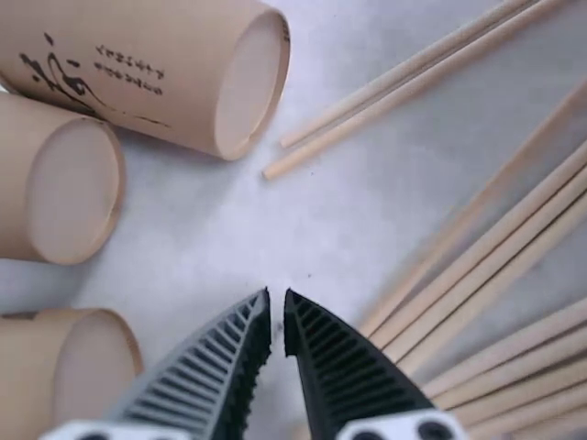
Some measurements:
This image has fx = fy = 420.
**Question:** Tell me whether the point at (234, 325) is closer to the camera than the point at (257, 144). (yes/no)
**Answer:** Yes.

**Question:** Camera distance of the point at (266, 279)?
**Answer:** Roughly 0.151 m.

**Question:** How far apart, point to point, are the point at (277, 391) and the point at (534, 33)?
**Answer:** The distance is about 0.157 m.

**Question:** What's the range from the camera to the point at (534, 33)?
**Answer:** About 0.151 m.

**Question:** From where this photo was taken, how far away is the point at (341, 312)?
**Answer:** The camera is 0.144 m from the point at (341, 312).

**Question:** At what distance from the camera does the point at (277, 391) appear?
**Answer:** It's roughly 0.144 m from the lens.

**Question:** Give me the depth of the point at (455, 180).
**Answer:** Roughly 0.145 m.

